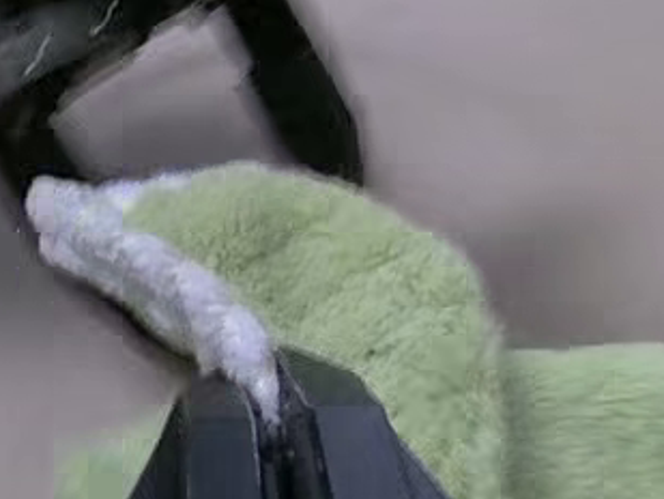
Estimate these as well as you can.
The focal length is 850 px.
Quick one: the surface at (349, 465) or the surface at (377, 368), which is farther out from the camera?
The surface at (377, 368)
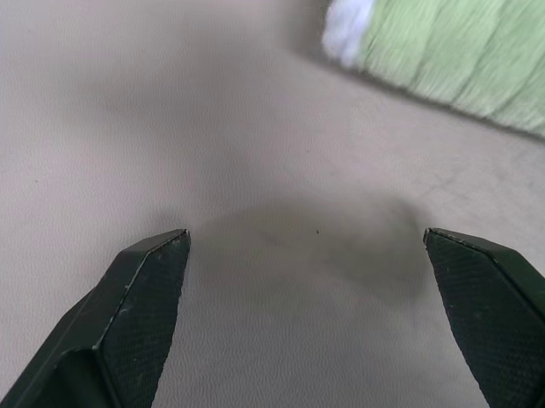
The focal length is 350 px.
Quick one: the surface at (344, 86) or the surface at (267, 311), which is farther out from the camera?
The surface at (344, 86)
